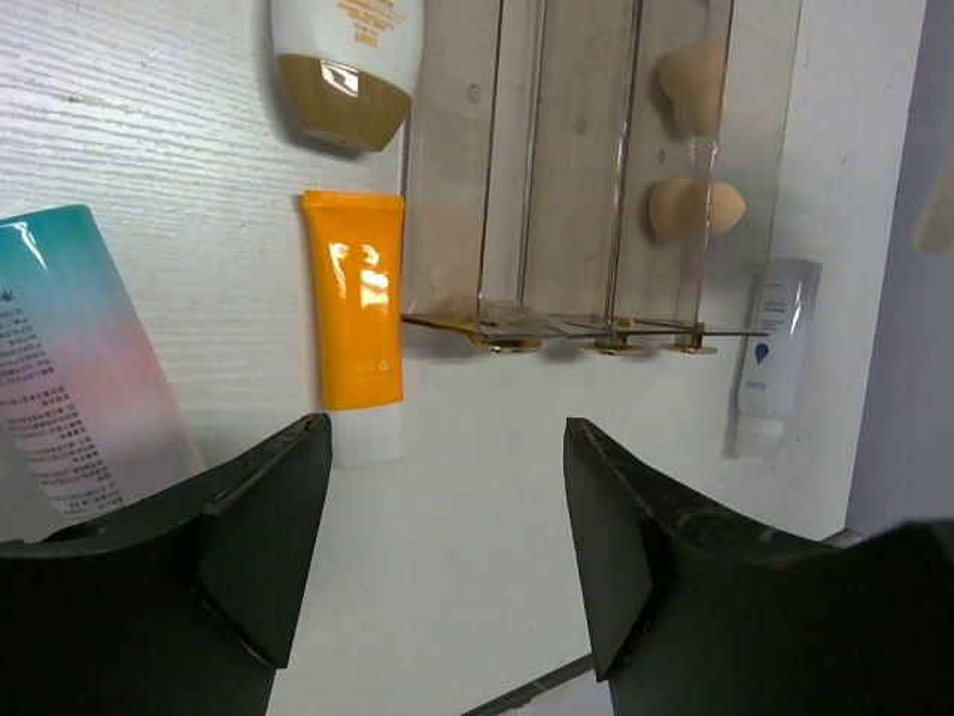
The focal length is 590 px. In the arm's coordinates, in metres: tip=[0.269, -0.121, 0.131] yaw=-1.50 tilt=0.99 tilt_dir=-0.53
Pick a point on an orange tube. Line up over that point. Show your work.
Orange tube: at (355, 230)
Where the gripper would land: (266, 377)
Error right in the picture ≈ 0.034 m
Error up in the picture ≈ 0.060 m
Picture right, in the arm's axes = (cos(yaw), sin(yaw)) = (cos(-1.50), sin(-1.50)) = (0.071, -0.997)
Picture up, in the arm's axes = (-sin(yaw), cos(yaw)) = (0.997, 0.071)
Move = error right × picture right + error up × picture up = 0.034 × (0.071, -0.997) + 0.060 × (0.997, 0.071) = (0.062, -0.030) m
Target = tip + move = (0.269, -0.121) + (0.062, -0.030) = (0.331, -0.151) m
Length of the move = √(0.062² + (-0.030)²) = 0.069 m
Already lined up (within 0.02 m)? 0.069 ≥ 0.02, so no
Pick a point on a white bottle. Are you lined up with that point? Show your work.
White bottle: at (772, 357)
Where the gripper would land: (266, 377)
Error right in the picture ≈ 0.393 m
Error up in the picture ≈ -0.017 m, after correcting for the viewing angle (in raw pixels, the point is above the landing spot)
Picture right, in the arm's axes = (cos(yaw), sin(yaw)) = (cos(-1.50), sin(-1.50)) = (0.071, -0.997)
Picture up, in the arm's axes = (-sin(yaw), cos(yaw)) = (0.997, 0.071)
Move = error right × picture right + error up × picture up = 0.393 × (0.071, -0.997) + (-0.017) × (0.997, 0.071) = (0.011, -0.393) m
Target = tip + move = (0.269, -0.121) + (0.011, -0.393) = (0.280, -0.514) m
Length of the move = √(0.011² + (-0.393)²) = 0.393 m
Lined up (within 0.02 m)? 0.393 ≥ 0.02, so no
